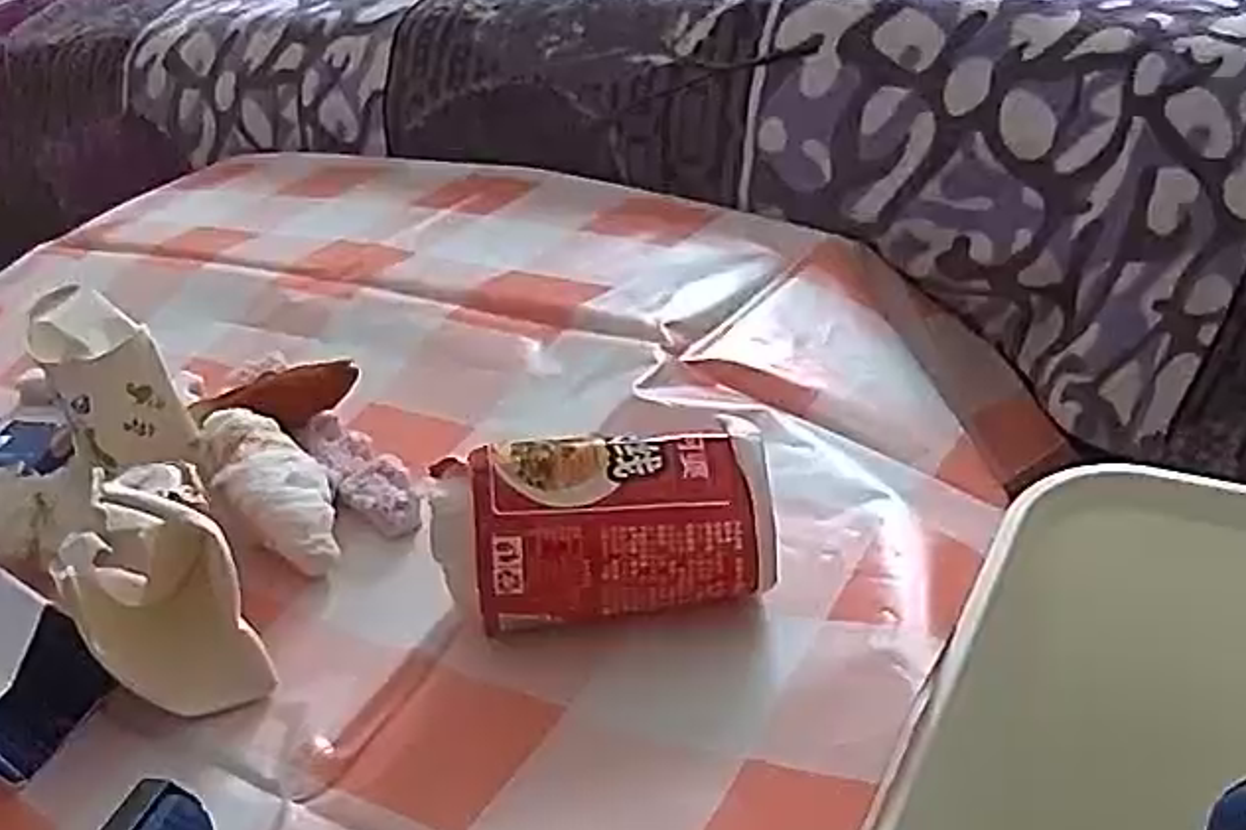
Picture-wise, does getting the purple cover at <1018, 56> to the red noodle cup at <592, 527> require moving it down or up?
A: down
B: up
A: down
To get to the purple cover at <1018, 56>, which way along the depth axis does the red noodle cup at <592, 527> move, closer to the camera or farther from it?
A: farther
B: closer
A: farther
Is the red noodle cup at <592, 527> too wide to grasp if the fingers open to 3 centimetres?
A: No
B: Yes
B: Yes
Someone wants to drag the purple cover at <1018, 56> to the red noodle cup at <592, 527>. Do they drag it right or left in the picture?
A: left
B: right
A: left
